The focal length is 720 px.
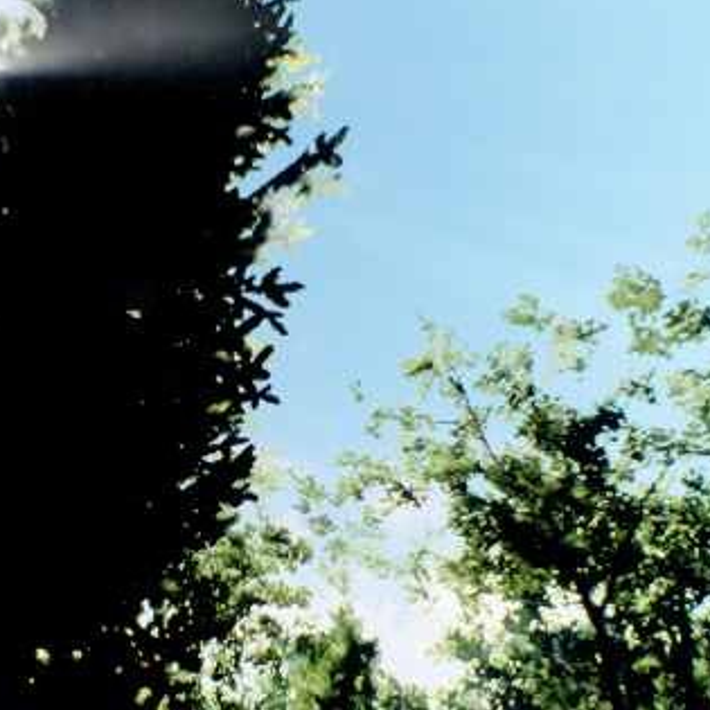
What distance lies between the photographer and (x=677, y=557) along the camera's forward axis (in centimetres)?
2029

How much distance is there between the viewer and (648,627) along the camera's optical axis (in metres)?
23.0

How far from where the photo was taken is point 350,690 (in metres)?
61.0

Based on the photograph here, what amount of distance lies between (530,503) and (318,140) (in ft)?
65.3

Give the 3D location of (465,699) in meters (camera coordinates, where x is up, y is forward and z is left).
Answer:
(-37.52, 78.62, -11.69)

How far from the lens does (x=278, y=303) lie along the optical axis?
7569 millimetres

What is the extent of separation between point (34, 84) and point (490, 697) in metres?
83.4

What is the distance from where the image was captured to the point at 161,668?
19.2 ft

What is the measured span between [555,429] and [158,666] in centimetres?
1839

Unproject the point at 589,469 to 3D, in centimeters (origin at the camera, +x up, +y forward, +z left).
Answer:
(-383, 2491, -734)

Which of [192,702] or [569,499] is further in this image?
[569,499]

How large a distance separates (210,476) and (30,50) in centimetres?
425

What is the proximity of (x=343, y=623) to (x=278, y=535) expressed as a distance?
48.2m

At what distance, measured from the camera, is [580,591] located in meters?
25.4

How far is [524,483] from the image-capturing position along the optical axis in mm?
26894

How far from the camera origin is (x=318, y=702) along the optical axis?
196 ft

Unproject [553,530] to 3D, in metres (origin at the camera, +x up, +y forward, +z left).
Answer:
(-5.94, 25.17, -6.39)

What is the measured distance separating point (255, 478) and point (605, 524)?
1214 cm

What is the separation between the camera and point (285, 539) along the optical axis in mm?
21089
